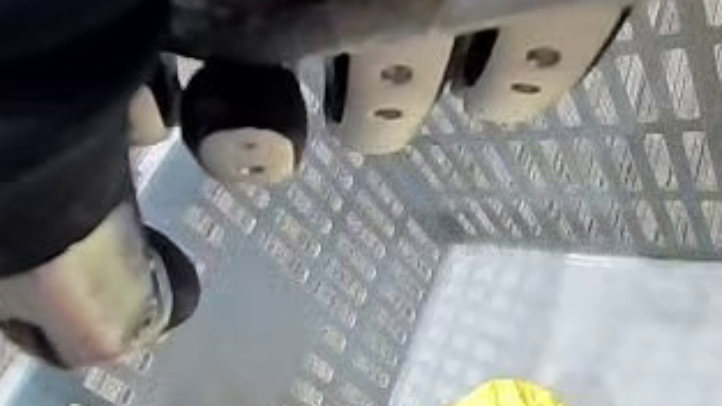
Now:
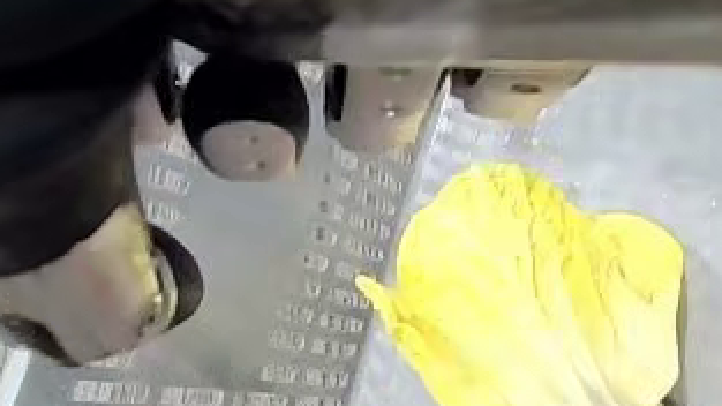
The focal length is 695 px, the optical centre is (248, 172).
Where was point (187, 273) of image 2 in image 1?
on the gripper
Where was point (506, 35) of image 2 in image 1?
moved
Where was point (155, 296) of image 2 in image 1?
on the gripper
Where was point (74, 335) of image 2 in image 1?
on the gripper
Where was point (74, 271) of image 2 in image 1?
on the gripper
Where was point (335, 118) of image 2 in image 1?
on the gripper
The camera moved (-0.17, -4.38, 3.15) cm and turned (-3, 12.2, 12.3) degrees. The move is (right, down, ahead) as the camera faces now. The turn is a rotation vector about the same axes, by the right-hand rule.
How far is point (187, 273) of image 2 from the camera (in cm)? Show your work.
Same point in image 1: it moves with the camera, so can't triangulate
Depth: about 12.9 cm
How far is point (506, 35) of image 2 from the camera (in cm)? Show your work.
Same point in image 1: it moved, so can't triangulate
Depth: about 6.9 cm
